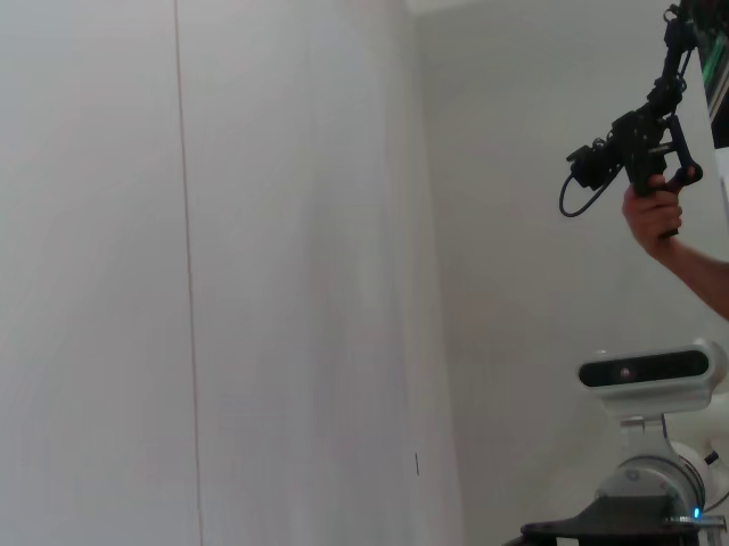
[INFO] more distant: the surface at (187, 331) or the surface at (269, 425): surface at (269, 425)
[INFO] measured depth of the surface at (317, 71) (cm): 112.0
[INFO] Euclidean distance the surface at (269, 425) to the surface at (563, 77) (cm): 132.6
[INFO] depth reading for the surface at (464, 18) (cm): 185.2
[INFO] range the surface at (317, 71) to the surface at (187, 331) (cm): 58.9
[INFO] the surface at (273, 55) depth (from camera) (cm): 96.8
